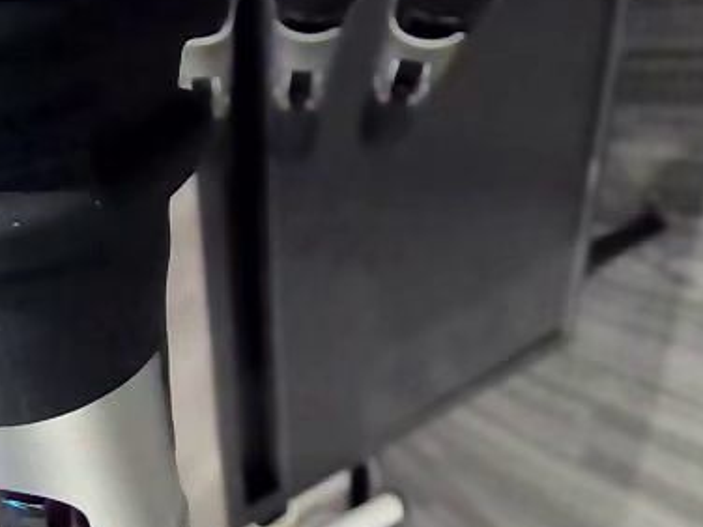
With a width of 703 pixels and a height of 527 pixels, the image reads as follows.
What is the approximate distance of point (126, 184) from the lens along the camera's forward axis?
0.059 m

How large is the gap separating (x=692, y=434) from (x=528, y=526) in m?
0.336

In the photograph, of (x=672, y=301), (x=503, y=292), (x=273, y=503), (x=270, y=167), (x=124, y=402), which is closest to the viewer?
(x=124, y=402)

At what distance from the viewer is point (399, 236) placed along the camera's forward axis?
1.271 ft

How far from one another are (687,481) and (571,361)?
7.14 inches

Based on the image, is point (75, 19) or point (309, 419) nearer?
point (75, 19)

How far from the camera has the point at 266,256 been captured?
0.313 metres

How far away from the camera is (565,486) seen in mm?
913

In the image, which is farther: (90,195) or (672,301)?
(672,301)

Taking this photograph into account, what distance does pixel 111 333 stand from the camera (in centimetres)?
6.7

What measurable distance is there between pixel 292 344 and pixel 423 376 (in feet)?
0.474

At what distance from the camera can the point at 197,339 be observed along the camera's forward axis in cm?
29.6

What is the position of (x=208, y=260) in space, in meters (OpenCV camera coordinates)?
(-0.074, -0.002, 0.287)

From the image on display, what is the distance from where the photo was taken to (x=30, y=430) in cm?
6.7

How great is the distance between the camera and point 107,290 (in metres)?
0.064

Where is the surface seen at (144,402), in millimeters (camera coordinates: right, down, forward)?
(-29, 20, 77)

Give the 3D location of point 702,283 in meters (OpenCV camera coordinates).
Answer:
(0.380, 0.019, 0.697)

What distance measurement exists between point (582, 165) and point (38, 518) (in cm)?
54.6

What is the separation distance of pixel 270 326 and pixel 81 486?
25.4cm

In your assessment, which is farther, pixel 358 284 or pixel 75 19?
pixel 358 284

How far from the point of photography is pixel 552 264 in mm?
548

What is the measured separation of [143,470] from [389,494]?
3.924 ft

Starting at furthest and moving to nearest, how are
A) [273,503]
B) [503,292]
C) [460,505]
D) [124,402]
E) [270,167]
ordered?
1. [460,505]
2. [503,292]
3. [273,503]
4. [270,167]
5. [124,402]
